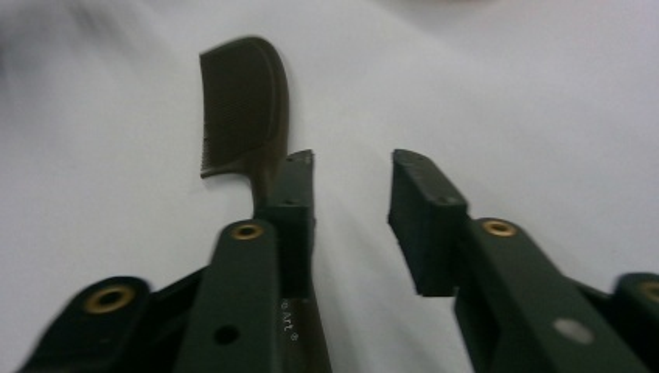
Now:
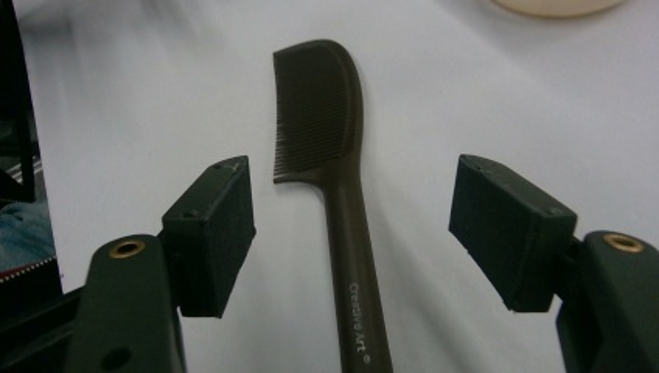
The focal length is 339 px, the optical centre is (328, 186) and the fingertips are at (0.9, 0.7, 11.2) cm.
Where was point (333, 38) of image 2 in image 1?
[258, 32]
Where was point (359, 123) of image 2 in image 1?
[285, 110]
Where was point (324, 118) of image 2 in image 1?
[249, 109]
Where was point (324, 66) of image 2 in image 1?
[249, 61]
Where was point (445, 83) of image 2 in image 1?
[368, 63]
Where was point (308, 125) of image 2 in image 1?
[234, 117]
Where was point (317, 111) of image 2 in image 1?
[243, 103]
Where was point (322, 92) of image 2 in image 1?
[247, 85]
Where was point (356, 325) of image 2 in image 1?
[283, 304]
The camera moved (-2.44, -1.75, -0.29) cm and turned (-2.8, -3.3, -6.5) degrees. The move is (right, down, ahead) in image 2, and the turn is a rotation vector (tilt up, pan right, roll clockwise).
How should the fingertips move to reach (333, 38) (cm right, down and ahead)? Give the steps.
Same point in image 1: (258, 32)
Lens distortion: small
Without the rotation = (258, 32) rotated by (2.8, 3.3, 6.5) degrees = (296, 7)
Shift in x = 296 - 333 = -37 px
Pixels from centre = 296 - 328 = -32 px
Depth = (focal length * move right - pixels from centre * move ahead) / shift = (339 * (-2.44) - (-32) * (-0.29)) / (-37) = (-827.16 - 9.28) / (-37) = -836.44 / (-37) = 22.6 cm
Right of the camera = (x - centre x) * depth / focal length = (333 - 328) * 22.6 / 339 = 0.3 cm
Down from the camera = (y - centre y) * depth / focal length = (38 - 186) * 22.6 / 339 = -9.9 cm
From the fingertips = (right, down, depth) - fingertips = (0.3, -9.9, 22.6) - (0.9, 0.7, 11.2) = (-0.6, -10.6, 11.4) cm
Between the fingers? no
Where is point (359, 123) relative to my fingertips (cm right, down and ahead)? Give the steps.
Same point in image 1: (285, 110)
Lens distortion: small
Without the rotation = (285, 110) rotated by (2.8, 3.3, 6.5) degrees = (314, 90)
Shift in x = 314 - 359 = -45 px
Pixels from centre = 314 - 328 = -14 px
Depth = (focal length * move right - pixels from centre * move ahead) / shift = (339 * (-2.44) - (-14) * (-0.29)) / (-45) = (-827.16 - 4.06) / (-45) = -831.22 / (-45) = 18.5 cm
Right of the camera = (x - centre x) * depth / focal length = (359 - 328) * 18.5 / 339 = 1.7 cm
Down from the camera = (y - centre y) * depth / focal length = (123 - 186) * 18.5 / 339 = -3.4 cm
From the fingertips = (right, down, depth) - fingertips = (1.7, -3.4, 18.5) - (0.9, 0.7, 11.2) = (0.8, -4.1, 7.3) cm
Between the fingers? no
